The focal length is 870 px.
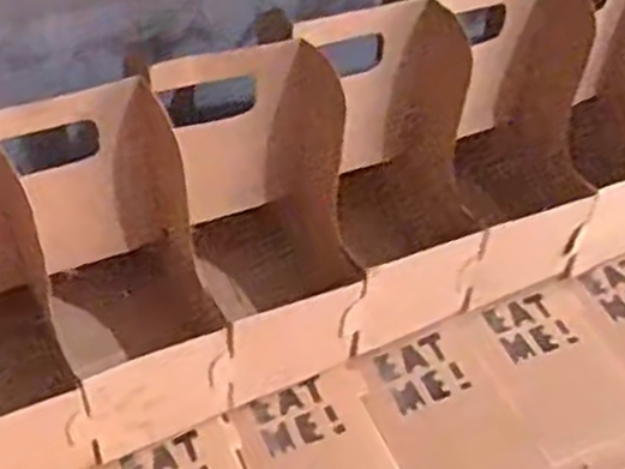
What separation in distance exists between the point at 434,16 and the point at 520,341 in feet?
0.826

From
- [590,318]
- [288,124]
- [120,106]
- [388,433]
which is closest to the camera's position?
[120,106]

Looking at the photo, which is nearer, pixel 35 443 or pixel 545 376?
pixel 35 443

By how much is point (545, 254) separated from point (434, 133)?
8.62 inches

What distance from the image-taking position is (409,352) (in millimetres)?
642

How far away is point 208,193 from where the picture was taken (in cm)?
59.5

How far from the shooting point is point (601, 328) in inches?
26.02

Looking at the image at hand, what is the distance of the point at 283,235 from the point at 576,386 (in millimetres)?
235

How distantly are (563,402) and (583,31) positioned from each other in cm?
25.7

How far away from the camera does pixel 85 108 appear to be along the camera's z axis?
19.01 inches

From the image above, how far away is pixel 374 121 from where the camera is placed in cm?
60.2

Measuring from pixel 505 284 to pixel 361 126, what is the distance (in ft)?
0.813

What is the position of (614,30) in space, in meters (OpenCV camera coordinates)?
(0.226, -0.153, 0.658)

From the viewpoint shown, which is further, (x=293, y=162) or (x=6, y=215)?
(x=293, y=162)

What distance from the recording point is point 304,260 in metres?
0.614

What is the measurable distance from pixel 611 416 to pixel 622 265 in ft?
0.423

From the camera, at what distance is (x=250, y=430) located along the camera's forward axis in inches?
23.42

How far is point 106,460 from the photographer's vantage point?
574mm

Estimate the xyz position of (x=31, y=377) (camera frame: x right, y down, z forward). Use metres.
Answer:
(-0.199, 0.101, 0.617)

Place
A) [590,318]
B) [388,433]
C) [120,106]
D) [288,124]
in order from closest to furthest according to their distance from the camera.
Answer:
[120,106] < [288,124] < [388,433] < [590,318]

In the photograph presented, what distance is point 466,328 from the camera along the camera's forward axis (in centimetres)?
65.4

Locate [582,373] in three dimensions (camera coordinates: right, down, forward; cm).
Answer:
(19.2, 9.9, 64.3)

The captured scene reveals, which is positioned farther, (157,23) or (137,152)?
(157,23)
